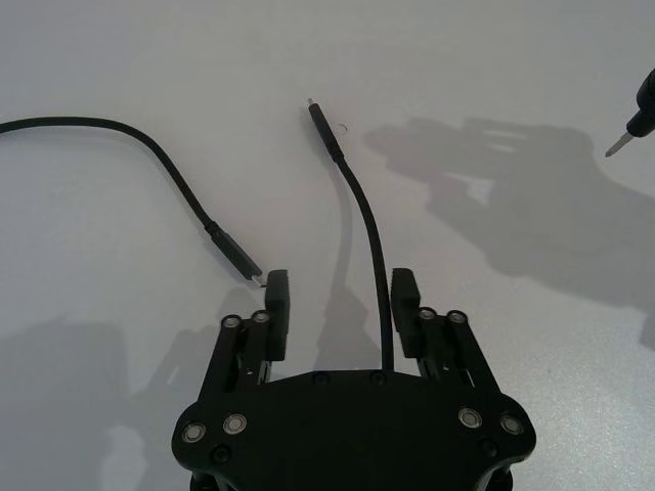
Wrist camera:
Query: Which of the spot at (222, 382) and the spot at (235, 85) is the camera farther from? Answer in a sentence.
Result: Checking the spot at (222, 382) against the spot at (235, 85), the farther from the camera turns out to be the spot at (235, 85).
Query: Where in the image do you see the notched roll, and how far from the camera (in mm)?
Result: I can't see the notched roll here.
